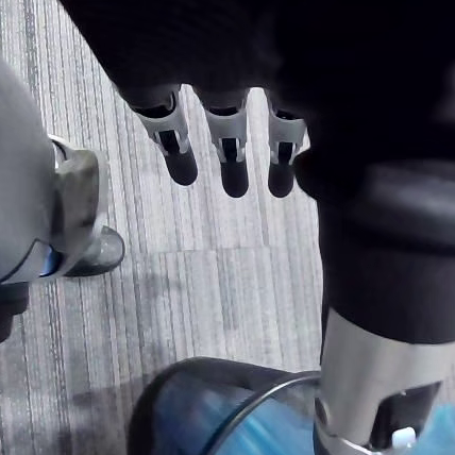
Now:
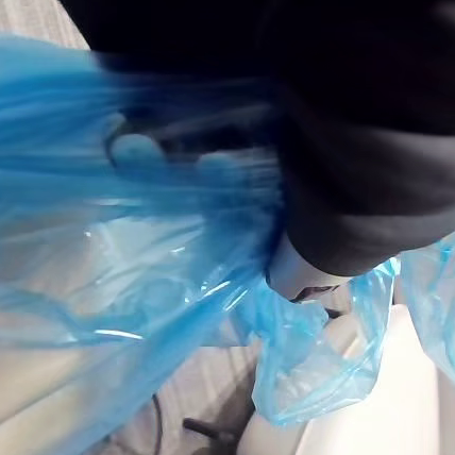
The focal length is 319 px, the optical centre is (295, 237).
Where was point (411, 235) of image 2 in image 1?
moved
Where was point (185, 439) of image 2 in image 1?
out of view
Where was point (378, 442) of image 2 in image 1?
out of view
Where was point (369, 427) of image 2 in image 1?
out of view
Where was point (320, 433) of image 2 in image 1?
out of view
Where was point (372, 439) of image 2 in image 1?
out of view
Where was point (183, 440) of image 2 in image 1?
out of view
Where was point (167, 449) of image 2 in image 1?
out of view
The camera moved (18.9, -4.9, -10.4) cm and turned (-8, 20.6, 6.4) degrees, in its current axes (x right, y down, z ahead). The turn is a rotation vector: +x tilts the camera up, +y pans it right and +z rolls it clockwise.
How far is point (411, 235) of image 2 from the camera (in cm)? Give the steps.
Match in image 1: it moved, so can't triangulate
Depth: about 7.0 cm
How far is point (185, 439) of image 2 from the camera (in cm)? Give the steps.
Match in image 1: out of view, so can't triangulate
Depth: about 69.0 cm
